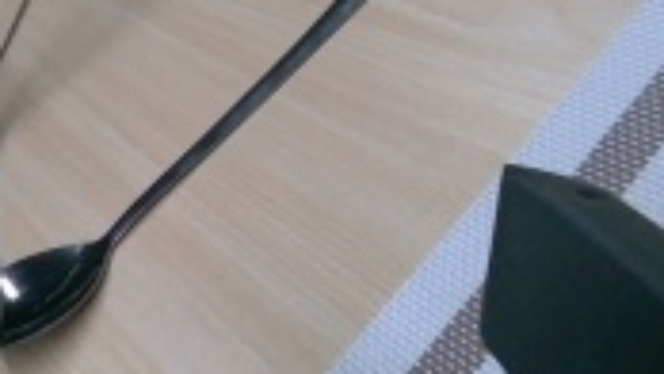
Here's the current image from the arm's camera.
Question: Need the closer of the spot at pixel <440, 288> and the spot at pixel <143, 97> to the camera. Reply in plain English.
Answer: The spot at pixel <440, 288> is closest.

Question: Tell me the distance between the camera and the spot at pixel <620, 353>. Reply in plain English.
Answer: Around 3.2 inches.

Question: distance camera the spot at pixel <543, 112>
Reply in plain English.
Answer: It's 8.2 inches away.

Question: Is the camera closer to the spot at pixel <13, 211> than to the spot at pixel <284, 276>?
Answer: No.

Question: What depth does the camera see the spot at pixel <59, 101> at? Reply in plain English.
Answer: Maybe 11.4 inches.

